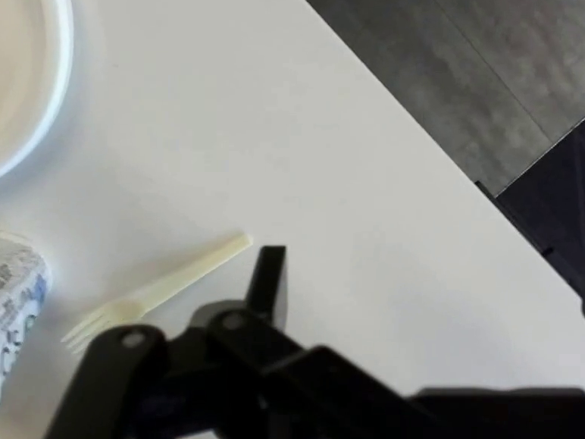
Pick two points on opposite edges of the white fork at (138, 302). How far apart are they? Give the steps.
Physical size ≈ 16.1 cm
Edge pixels: (64, 344), (251, 240)
Size in the image = √((251 - 64)² + (344 - 240)²) = 214 px
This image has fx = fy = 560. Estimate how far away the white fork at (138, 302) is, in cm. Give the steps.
Distance from the camera = focal length · physical size / size in the image = 560 · 16.1 / 214 = 42.1 cm
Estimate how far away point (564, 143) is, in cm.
128.3
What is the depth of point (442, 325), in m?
0.43
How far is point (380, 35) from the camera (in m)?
1.19
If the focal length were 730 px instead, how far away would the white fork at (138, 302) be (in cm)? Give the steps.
Distance from the camera = focal length · physical size / size in the image = 730 · 16.1 / 214 = 54.9 cm
